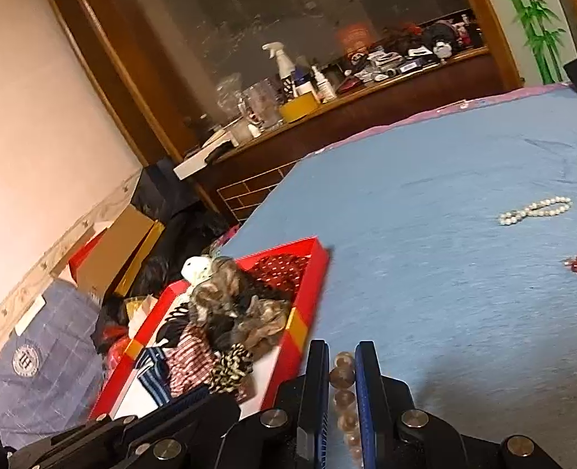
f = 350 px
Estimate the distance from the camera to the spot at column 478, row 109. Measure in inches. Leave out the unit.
21.7

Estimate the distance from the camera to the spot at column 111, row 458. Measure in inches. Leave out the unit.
4.8

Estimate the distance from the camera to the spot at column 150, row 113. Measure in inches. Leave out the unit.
52.0

